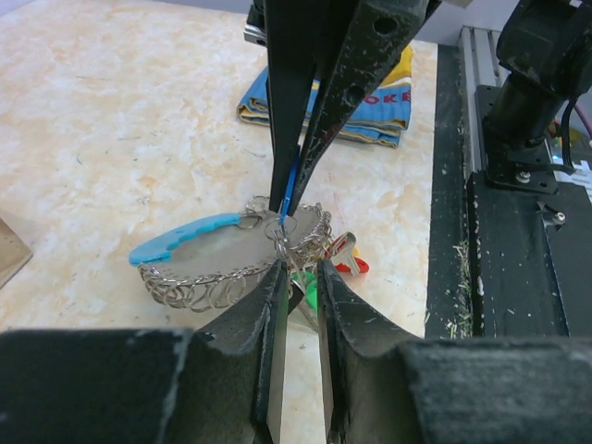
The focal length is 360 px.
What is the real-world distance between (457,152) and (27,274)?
0.452 m

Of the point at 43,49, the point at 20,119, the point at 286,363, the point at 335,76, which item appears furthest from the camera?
the point at 43,49

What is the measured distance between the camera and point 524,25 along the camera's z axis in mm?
328

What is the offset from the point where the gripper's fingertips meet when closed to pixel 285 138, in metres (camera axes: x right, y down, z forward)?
(-0.008, -0.057, 0.014)

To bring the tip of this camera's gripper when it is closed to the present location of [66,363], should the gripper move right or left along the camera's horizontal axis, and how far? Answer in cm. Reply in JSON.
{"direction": "left", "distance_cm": 2.2}

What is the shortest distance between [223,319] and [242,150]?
0.326 meters

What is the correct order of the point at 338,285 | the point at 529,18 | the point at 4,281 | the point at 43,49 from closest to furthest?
the point at 338,285 → the point at 4,281 → the point at 529,18 → the point at 43,49

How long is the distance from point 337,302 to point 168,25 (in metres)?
0.644

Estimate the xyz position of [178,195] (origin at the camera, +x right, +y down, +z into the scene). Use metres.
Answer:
(-0.117, -0.026, 0.346)

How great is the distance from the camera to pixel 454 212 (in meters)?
0.370

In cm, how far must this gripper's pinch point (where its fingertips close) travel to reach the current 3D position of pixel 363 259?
16.8

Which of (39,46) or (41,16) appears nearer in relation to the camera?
(39,46)

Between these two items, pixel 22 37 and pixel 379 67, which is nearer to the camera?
pixel 379 67

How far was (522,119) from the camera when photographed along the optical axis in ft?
1.244

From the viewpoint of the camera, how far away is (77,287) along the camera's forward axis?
279mm

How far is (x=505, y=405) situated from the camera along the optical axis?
0.098ft

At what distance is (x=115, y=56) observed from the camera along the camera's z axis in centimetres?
51.6

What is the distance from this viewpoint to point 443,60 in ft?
1.908

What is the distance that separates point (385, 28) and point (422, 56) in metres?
0.501

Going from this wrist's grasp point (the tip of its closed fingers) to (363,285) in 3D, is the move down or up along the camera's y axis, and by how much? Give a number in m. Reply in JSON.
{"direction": "down", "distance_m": 0.031}

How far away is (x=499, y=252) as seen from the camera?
31.5 centimetres

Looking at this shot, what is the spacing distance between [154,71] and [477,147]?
0.429 metres

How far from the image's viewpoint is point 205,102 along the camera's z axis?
0.450 meters

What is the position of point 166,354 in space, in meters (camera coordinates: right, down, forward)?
(-0.012, 0.012, 0.033)

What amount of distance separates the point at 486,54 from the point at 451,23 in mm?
111

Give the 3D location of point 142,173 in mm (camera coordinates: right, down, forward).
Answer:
(-159, -50, 364)

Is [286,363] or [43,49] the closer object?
[286,363]
